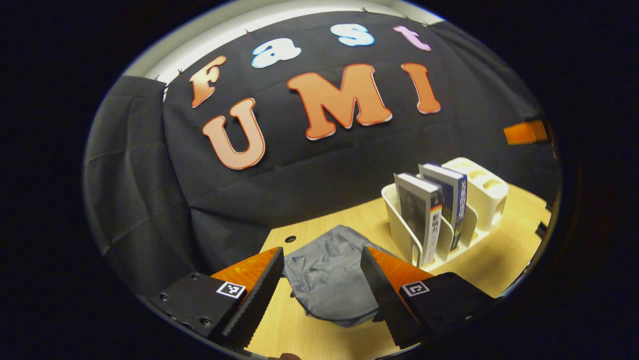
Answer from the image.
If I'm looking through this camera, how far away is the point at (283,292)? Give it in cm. 40 cm
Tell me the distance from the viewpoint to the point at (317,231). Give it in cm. 68 cm
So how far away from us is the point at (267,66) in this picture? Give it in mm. 458 mm
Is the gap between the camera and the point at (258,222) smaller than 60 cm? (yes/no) no
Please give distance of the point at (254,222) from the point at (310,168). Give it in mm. 436 mm
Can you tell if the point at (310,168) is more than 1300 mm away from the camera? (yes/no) no
